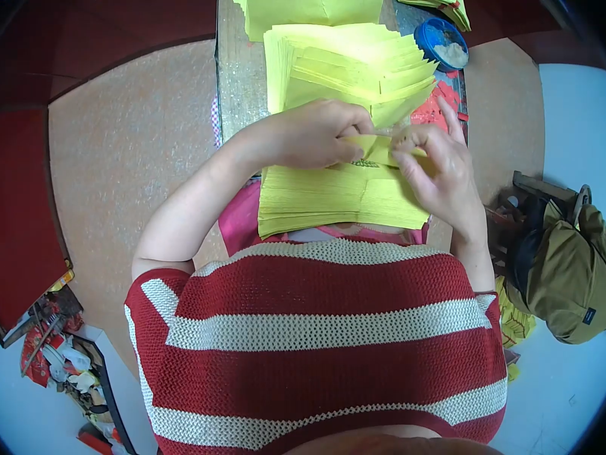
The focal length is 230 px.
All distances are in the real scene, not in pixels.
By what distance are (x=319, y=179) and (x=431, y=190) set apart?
119mm

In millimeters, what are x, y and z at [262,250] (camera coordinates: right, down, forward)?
(-37, 21, 206)

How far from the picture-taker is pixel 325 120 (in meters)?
0.18

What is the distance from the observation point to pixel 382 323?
17.8 cm

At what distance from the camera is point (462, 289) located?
0.18 m

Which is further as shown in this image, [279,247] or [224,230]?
[224,230]

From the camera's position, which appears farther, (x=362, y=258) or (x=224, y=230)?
(x=224, y=230)

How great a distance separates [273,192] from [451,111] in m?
0.22

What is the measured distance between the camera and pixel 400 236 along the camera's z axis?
285 mm

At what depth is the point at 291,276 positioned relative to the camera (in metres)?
0.19

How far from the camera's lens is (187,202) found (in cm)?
21.1

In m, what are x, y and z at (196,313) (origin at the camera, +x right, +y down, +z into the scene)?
(-0.100, 0.081, 0.191)

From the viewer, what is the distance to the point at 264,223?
0.26 m

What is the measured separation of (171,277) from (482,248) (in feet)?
1.21

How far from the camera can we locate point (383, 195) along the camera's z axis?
255 mm

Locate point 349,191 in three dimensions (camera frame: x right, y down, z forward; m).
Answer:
(0.051, -0.040, 0.253)

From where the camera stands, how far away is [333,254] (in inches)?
8.38

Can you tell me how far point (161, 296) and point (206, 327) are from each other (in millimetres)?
72

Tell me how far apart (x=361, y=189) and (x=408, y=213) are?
2.84 inches

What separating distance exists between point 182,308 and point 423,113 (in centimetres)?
45.7
